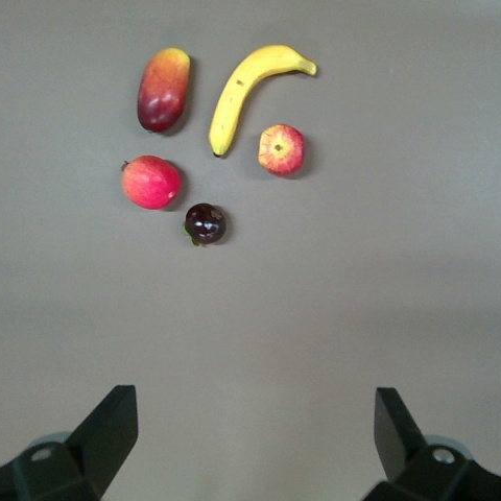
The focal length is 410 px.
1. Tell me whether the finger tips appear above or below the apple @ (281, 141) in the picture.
below
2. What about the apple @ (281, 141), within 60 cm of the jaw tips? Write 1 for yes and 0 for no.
1
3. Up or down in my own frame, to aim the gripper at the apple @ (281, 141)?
up
